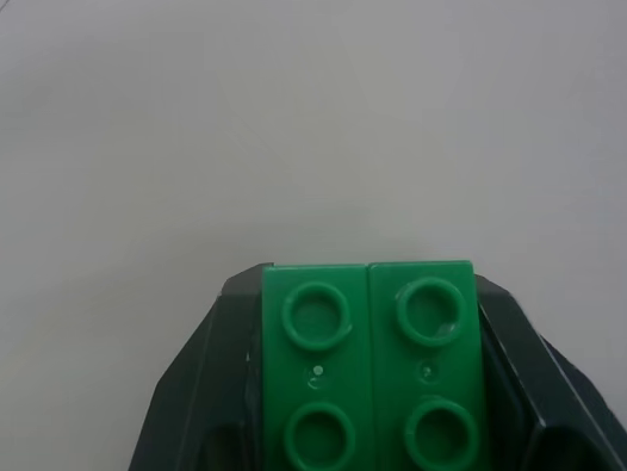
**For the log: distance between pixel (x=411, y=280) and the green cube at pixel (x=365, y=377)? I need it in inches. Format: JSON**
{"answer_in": 0.6}

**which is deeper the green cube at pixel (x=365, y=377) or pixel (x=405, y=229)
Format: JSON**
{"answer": "pixel (x=405, y=229)"}

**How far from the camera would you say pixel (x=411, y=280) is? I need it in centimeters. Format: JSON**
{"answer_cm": 7.2}

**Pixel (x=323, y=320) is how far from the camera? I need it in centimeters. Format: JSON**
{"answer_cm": 7.1}

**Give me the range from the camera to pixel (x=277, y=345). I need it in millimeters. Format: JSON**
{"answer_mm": 71}

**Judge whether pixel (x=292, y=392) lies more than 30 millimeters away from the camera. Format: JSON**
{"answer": true}

